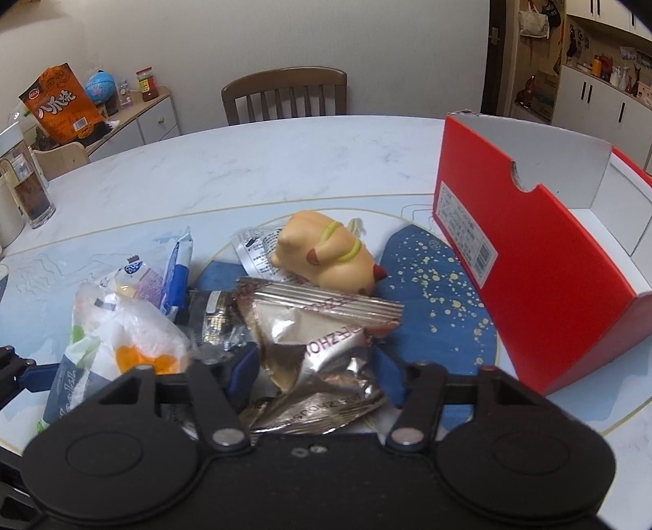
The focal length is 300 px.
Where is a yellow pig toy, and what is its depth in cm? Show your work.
Position in the image: (326, 254)
Edge pixels: (278, 235), (383, 269)
Size in the image = sqrt((383 - 278)^2 + (269 - 235)^2) = 110 px
True size: about 7.4 cm
Distance from the camera = focal length * true size / size in the image = 300 * 7.4 / 110 = 20.2 cm
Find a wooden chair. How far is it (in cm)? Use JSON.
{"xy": [285, 78], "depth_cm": 89.7}
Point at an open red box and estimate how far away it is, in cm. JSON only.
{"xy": [529, 261], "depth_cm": 14.9}
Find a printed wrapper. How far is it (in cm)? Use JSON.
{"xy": [255, 253], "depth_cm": 24.2}
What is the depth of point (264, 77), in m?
0.874
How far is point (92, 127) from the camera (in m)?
0.532
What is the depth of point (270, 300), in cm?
15.0
